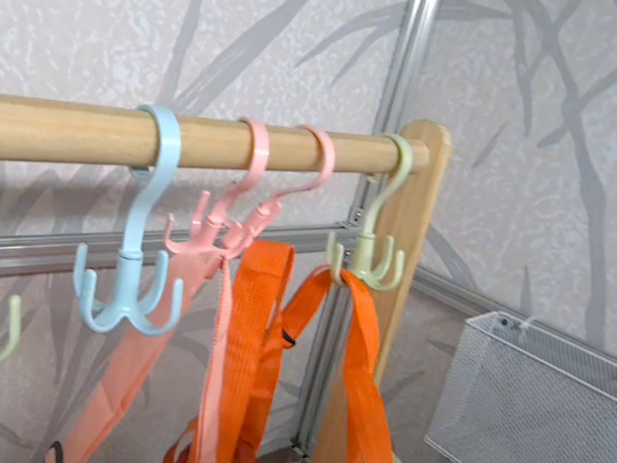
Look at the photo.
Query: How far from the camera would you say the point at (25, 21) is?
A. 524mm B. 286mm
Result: A
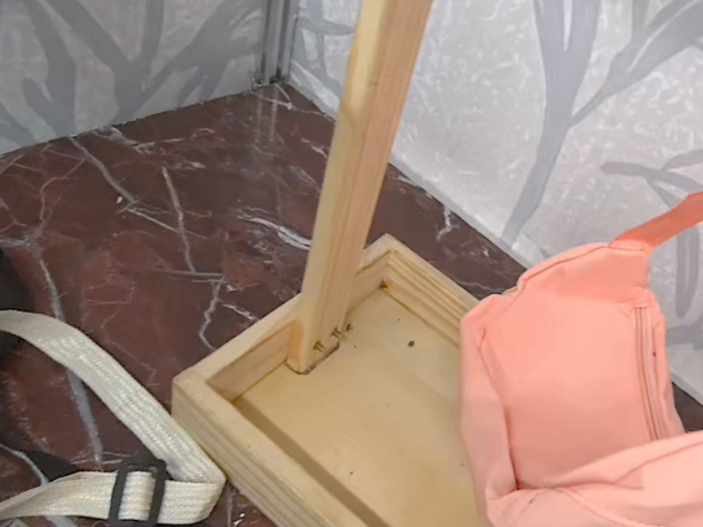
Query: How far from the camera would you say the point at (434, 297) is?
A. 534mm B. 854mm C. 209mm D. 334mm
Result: A
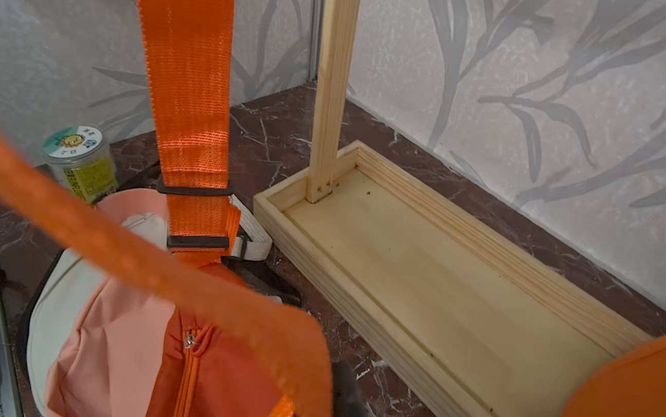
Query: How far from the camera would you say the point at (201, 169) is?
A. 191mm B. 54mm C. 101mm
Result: A
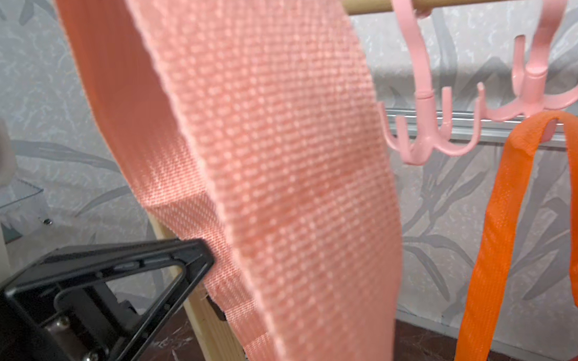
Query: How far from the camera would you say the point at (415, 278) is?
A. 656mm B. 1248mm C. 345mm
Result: A
